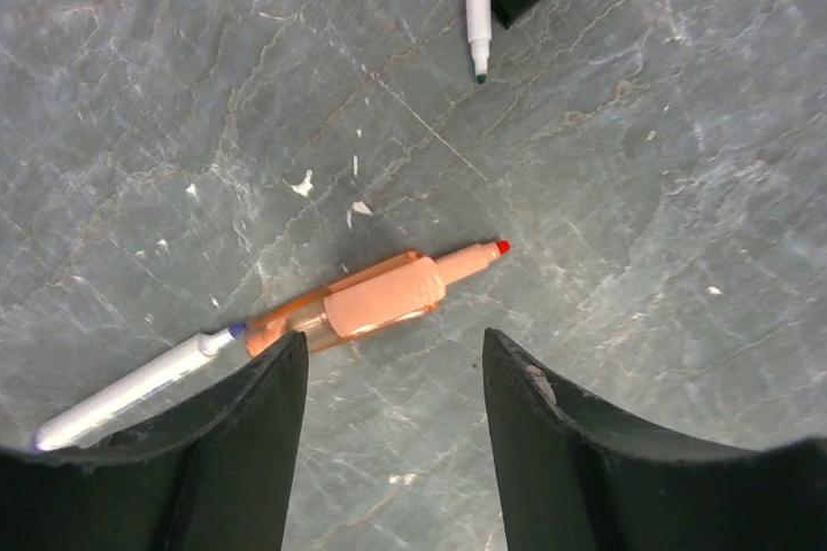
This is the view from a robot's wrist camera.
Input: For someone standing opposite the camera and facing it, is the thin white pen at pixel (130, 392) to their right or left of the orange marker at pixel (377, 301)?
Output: right
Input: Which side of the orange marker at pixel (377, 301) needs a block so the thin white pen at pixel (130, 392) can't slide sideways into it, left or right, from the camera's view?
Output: left
